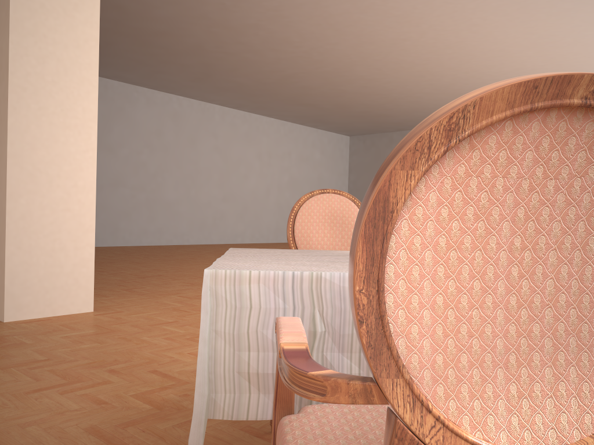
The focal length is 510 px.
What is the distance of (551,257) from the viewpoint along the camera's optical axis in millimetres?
532

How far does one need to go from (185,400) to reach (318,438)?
1501 mm

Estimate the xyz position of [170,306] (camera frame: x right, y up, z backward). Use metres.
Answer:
(-1.09, -0.67, -4.43)

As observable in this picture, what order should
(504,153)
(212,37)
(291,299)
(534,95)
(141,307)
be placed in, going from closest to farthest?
1. (534,95)
2. (504,153)
3. (291,299)
4. (141,307)
5. (212,37)

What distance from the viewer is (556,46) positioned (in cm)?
917

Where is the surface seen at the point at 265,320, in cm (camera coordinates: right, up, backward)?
(-6, -19, -105)

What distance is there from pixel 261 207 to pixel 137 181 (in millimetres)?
4412

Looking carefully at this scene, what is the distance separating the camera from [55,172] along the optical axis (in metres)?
3.86

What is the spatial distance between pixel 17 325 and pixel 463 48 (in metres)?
8.68

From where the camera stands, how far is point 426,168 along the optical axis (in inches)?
19.1

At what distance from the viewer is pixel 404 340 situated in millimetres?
531

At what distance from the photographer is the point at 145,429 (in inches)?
74.3

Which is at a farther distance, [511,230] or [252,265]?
[252,265]

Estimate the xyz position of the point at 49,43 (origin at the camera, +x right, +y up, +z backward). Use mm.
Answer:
(-1826, 1368, -3788)

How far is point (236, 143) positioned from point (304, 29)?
695 cm

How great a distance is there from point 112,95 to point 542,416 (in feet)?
43.1

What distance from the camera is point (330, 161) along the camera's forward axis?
1878cm

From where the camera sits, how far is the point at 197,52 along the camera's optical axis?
33.1 feet

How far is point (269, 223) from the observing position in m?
16.5

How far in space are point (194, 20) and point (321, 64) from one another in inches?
122

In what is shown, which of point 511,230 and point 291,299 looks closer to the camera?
point 511,230

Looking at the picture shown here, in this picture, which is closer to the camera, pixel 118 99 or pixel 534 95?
pixel 534 95

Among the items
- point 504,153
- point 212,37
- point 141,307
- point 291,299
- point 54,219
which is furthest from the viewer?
point 212,37
